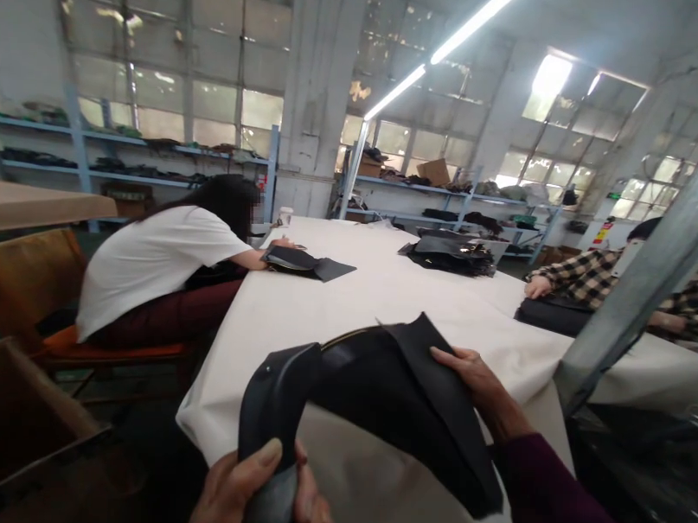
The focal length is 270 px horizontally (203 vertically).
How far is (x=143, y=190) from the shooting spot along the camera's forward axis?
449.3cm

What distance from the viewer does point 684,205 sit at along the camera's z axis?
1.138 feet

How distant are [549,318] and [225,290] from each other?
1023 mm

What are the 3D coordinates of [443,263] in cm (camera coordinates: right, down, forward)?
(45.0, 1.4, 124.6)

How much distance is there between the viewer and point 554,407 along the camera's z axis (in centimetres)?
46.7

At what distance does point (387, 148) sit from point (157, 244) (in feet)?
13.17

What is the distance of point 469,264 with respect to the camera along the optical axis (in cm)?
123.9

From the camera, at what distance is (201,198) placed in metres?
1.02

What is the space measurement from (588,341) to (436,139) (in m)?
4.94

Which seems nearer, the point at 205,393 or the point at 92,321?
the point at 205,393

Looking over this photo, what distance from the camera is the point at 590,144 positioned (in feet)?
15.51

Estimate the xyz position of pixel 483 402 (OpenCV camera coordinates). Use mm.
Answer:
(172, 238, 335)

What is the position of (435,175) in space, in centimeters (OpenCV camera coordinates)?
(122.9, -162.0, 370.4)

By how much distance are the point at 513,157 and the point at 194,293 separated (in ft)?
18.58

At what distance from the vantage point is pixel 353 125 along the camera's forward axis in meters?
3.60

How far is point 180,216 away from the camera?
867 mm

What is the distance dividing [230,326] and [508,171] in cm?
568.6

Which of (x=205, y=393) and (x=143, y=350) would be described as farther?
(x=143, y=350)

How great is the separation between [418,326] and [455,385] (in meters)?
0.11

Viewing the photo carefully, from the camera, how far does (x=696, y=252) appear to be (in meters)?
0.34
